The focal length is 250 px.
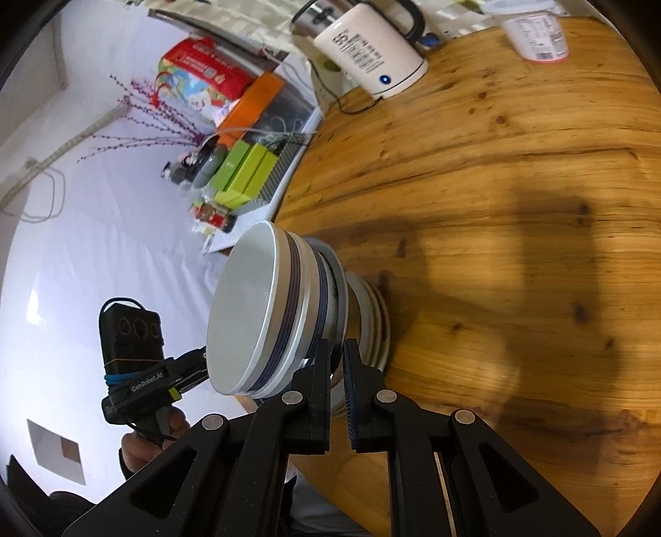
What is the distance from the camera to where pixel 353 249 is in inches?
11.45

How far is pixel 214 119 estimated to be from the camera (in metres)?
0.62

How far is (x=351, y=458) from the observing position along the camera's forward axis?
18.4 cm

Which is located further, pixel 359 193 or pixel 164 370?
pixel 359 193

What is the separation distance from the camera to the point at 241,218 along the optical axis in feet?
2.53

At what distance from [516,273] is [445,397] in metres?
0.10

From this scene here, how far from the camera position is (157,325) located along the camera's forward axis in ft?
0.82

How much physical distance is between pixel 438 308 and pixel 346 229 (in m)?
0.17

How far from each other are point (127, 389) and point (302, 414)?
17.5 centimetres

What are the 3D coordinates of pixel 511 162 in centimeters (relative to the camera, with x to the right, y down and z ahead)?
(16.3, -10.6, 16.7)

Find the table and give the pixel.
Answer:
[517,207]

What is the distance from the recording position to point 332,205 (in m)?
0.36

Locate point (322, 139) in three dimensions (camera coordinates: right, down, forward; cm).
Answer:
(-1.6, -32.1, 51.4)

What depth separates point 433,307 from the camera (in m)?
0.19

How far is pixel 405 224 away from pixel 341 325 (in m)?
0.15

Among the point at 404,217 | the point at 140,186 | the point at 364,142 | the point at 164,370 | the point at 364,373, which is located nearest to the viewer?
the point at 364,373

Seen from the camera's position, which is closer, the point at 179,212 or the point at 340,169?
the point at 340,169

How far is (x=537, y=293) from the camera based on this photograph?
0.13 m
